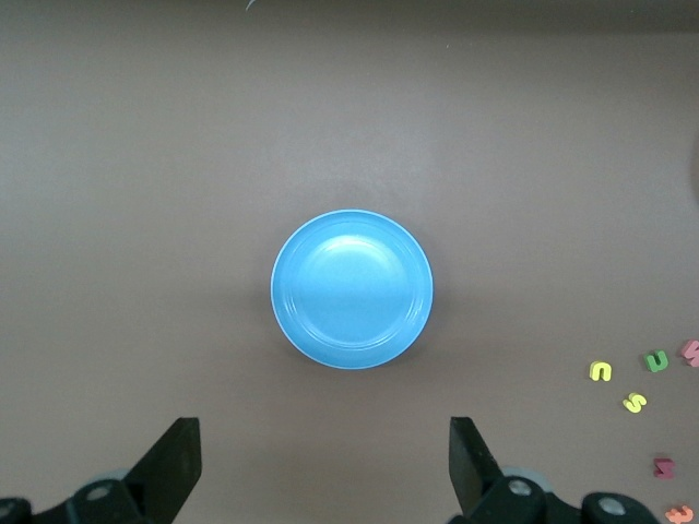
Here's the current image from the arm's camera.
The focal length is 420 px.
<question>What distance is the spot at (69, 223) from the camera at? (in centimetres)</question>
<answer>Depth: 53.7 cm.</answer>
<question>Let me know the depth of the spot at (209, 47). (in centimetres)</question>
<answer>About 51.2 cm.</answer>
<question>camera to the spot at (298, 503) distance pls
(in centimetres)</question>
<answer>It's about 57.1 cm away.</answer>
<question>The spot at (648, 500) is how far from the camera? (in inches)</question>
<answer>It's roughly 22.2 in from the lens.</answer>
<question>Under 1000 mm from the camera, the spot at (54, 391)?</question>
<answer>yes</answer>
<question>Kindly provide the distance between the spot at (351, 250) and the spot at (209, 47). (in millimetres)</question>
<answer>About 302 mm apart.</answer>
